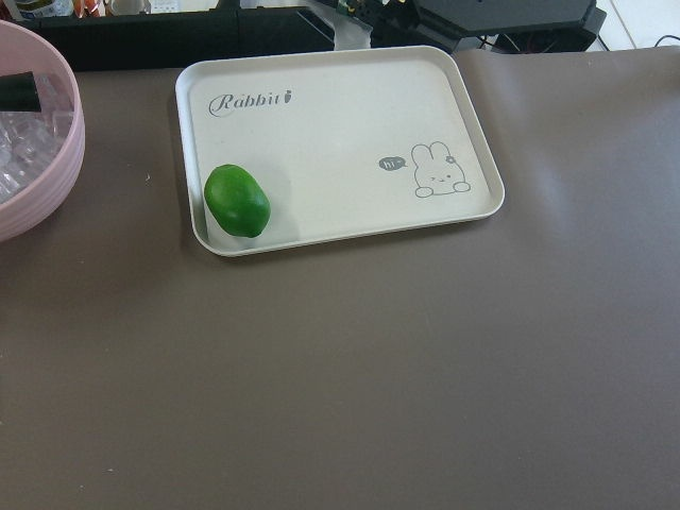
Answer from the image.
The point at (x=18, y=295) has a depth from the camera of 0.402 m.
The 3D distance between the point at (x=158, y=311) and the point at (x=18, y=295) comes to 0.112 m.
In camera coordinates, the point at (x=459, y=356) has a depth of 0.434 m.
The image puts the point at (x=183, y=75) at a depth of 0.494 m.
Compared with the point at (x=158, y=311), the point at (x=502, y=157) is farther from the lens by 0.112 m.
